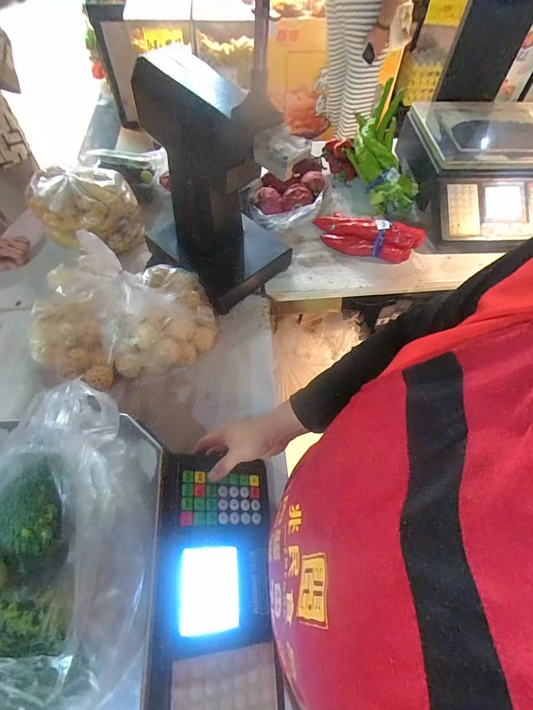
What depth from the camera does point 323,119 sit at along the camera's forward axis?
7.336ft

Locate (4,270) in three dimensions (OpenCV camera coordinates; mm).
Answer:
(-576, -186, 776)

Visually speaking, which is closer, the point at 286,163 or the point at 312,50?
the point at 286,163

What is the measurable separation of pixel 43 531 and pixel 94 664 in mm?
114

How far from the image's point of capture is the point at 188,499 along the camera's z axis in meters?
0.454

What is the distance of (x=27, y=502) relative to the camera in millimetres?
326

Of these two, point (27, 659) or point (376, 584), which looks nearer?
point (376, 584)

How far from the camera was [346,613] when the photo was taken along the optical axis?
0.214 metres

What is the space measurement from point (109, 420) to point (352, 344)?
0.790 m

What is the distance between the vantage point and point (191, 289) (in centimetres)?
68.0

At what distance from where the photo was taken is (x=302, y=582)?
10.64 inches

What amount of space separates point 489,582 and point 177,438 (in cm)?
50.4

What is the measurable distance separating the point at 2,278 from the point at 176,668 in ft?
2.631

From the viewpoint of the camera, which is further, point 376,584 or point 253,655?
point 253,655

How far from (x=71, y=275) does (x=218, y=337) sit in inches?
11.61

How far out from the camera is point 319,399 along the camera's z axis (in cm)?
45.7

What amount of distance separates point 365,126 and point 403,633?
1.005 meters

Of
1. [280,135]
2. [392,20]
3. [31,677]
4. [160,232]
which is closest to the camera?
[31,677]

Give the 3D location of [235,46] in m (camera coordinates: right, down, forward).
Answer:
(-0.172, -1.720, 1.966)

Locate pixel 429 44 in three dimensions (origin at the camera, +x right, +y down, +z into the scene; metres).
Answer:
(0.914, -1.750, 1.982)

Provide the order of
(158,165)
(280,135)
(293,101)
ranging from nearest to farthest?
(280,135) → (158,165) → (293,101)

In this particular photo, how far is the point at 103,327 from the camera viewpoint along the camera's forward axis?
608mm

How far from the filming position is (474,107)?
90.4 centimetres
